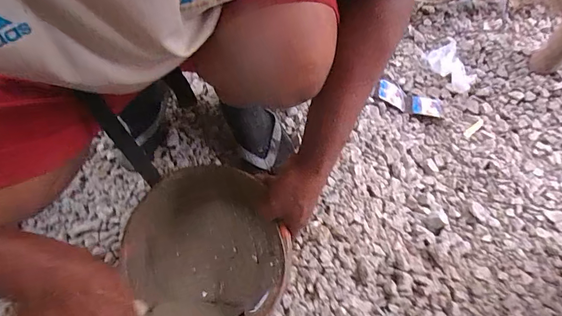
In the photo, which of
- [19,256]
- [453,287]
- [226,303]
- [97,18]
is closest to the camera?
[97,18]

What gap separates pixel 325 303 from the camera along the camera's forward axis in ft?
2.162

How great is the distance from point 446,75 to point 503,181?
1.126ft

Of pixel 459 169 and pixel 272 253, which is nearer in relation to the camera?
pixel 272 253

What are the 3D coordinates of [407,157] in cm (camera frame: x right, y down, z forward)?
(31.7, 0.0, 93.2)

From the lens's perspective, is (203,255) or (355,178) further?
(355,178)

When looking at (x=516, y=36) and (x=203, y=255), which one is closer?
(x=203, y=255)

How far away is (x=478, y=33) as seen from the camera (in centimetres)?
116.5

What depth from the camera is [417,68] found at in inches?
43.72

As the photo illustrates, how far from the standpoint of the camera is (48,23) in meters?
0.255

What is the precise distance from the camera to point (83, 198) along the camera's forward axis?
0.825m

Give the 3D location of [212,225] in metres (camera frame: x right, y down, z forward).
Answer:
(-0.112, 0.109, 0.576)

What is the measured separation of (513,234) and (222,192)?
0.722 metres

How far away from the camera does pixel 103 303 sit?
351 millimetres

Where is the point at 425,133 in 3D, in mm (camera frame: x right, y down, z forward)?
(386, -63, 1001)

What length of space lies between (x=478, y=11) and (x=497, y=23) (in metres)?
0.068

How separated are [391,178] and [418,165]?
0.362 feet

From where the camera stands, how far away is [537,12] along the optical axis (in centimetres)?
121.5

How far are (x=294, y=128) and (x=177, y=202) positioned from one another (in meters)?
0.318

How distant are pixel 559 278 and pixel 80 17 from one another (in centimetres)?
105.3

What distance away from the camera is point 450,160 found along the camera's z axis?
3.179 feet

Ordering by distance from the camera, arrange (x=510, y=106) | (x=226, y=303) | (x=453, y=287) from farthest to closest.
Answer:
(x=510, y=106) > (x=453, y=287) > (x=226, y=303)

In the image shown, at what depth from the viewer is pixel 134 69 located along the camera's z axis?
1.055 ft
